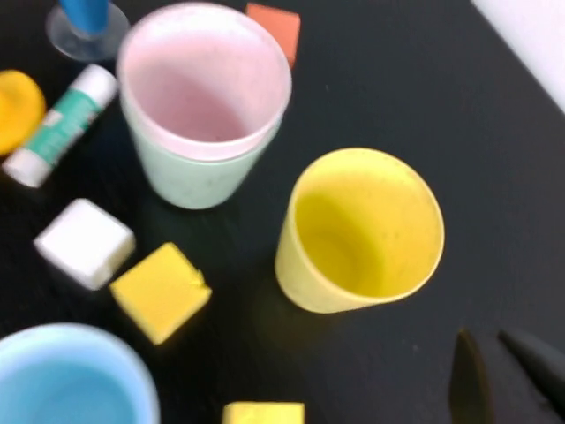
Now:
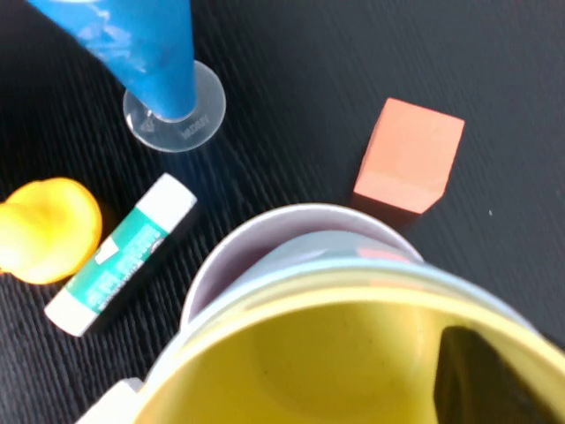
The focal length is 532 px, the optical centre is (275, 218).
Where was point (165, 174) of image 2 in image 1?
[91, 64]
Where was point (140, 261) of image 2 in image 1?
[81, 126]
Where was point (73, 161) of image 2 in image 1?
[10, 63]
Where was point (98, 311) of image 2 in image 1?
[51, 163]
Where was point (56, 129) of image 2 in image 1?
out of view
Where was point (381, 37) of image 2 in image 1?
out of view
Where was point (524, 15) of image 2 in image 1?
out of view
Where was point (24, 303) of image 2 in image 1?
out of view
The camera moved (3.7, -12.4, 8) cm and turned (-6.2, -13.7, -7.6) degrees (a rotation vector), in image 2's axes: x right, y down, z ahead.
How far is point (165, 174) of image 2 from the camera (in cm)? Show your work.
In image 1: (91, 64)
Lens distortion: small
Corrected for the turn = (91, 64) rotated by (6.2, 13.7, 7.6) degrees = (245, -6)
Parallax in y = -6 − 174 = -180 px
Pixels from centre = -6 − 218 = -224 px
Depth = (focal length × move down − pixels from centre × move ahead) ÷ parallax = (532 × (-12.4) − (-224) × 8) ÷ (-180) = (-6596.8 − (-1792)) ÷ (-180) = -4804.8 ÷ (-180) = 26.7 cm
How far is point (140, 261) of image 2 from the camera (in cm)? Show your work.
In image 1: (81, 126)
Lens distortion: small
Corrected for the turn = (81, 126) rotated by (6.2, 13.7, 7.6) degrees = (229, 56)
Parallax in y = 56 − 261 = -205 px
Pixels from centre = 56 − 218 = -162 px
Depth = (focal length × move down − pixels from centre × move ahead) ÷ parallax = (532 × (-12.4) − (-162) × 8) ÷ (-205) = (-6596.8 − (-1296)) ÷ (-205) = -5300.8 ÷ (-205) = 25.9 cm
